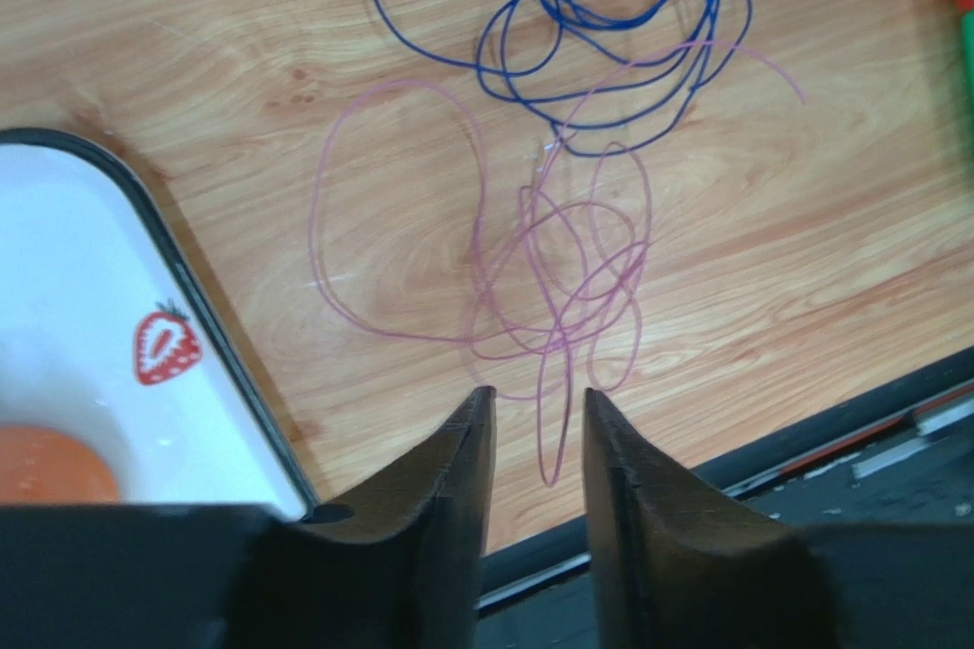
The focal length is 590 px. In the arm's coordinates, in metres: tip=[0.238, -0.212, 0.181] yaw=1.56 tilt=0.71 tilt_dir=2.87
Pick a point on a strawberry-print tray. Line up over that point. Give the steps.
Strawberry-print tray: pixel (97, 359)
Spot straight below the gripper: (472, 305)
Gap right in the picture ~ -0.182 m
Gap up in the picture ~ -0.021 m
Picture right, in the arm's axes = (cos(yaw), sin(yaw)) = (cos(1.56), sin(1.56)) = (0.011, 1.000)
Picture up, in the arm's axes = (-sin(yaw), cos(yaw)) = (-1.000, 0.011)
Move = gap right * picture right + gap up * picture up = -0.182 * (0.011, 1.000) + (-0.021) * (-1.000, 0.011) = (0.019, -0.182) m
Target = tip + move = (0.238, -0.212) + (0.019, -0.182) = (0.257, -0.394) m
Distance to move = sqrt(0.019**2 + (-0.182)**2) = 0.183 m
Lined up before the move (within 0.02 m)? 0.183 >= 0.02, so no
